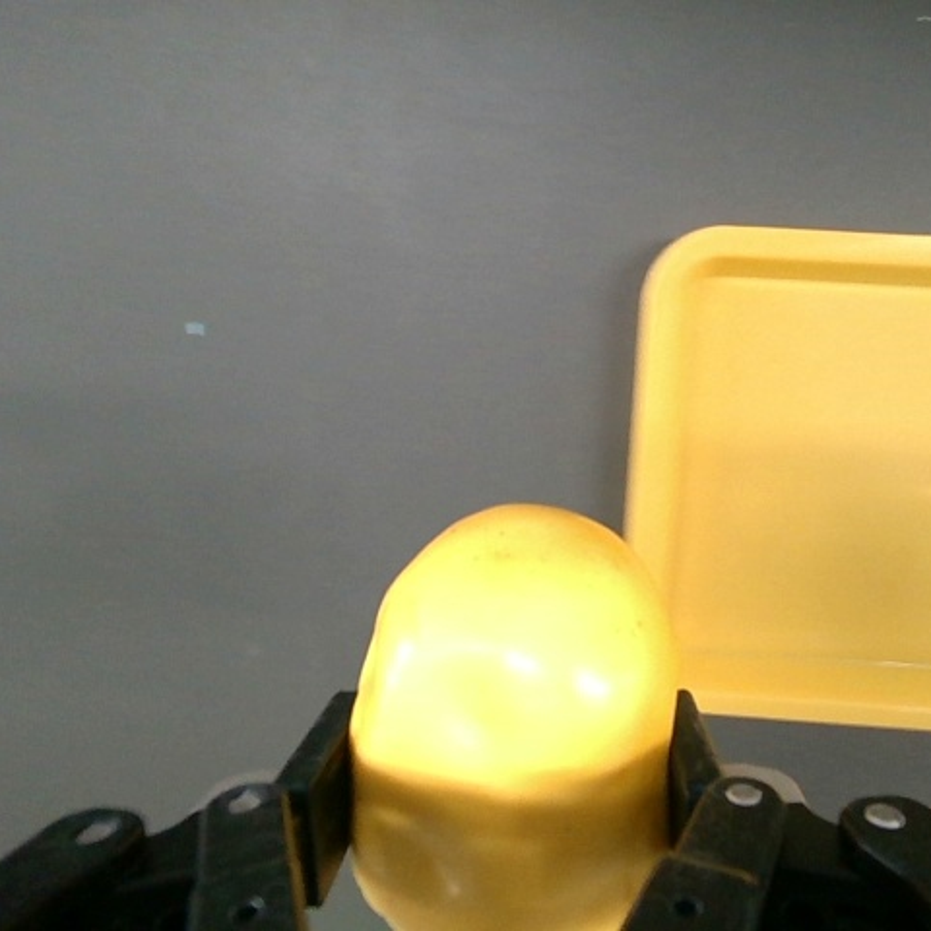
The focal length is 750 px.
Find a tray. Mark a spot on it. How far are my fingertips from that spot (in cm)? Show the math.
Where the fingertips would meet: at (515, 758), depth ≈ 16.4 cm
Tray: at (902, 493), depth ≈ 40.6 cm
Forward = object depth − fingertip depth = 40.6 − 16.4 = 24.2 cm
Right of the fingertips ≈ 19.5 cm
Down from the fingertips ≈ -5.1 cm
Distance = √(forward² + right² + down²) = √(24.2² + 19.5² + (-5.1)²) = 31.5 cm
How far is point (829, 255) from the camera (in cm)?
36.2
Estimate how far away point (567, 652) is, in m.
0.130
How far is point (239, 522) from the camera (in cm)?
44.7
